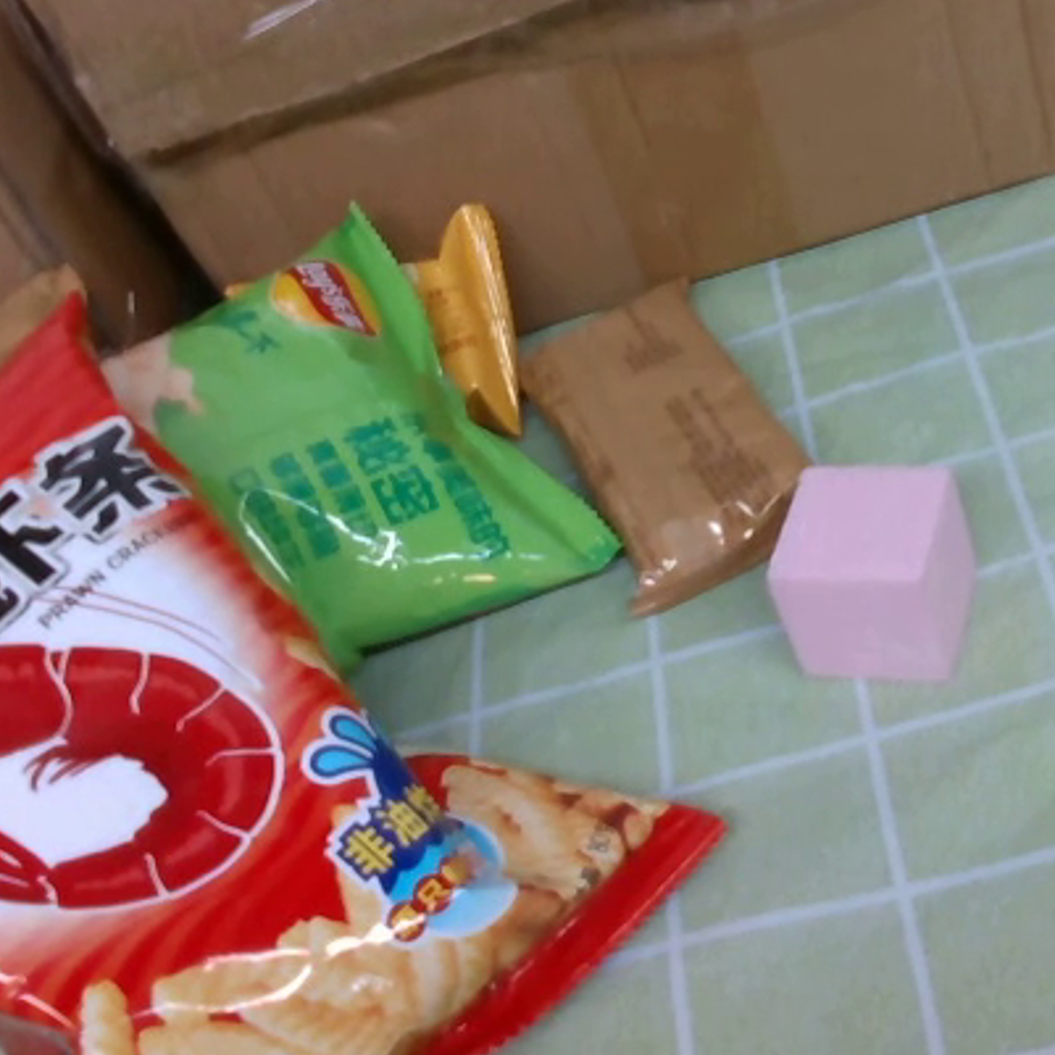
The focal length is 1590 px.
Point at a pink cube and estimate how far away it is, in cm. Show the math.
Position in the image: (874, 569)
Endpoints: (870, 466), (870, 677)
Size in pixels = 677 - 466 = 211 px
Real size ~ 5.0 cm
Distance from the camera = focal length * real size / size in pixels = 1590 * 5.0 / 211 = 37.7 cm
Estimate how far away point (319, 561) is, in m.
0.41
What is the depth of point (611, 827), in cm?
34.6
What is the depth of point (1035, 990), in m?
0.31
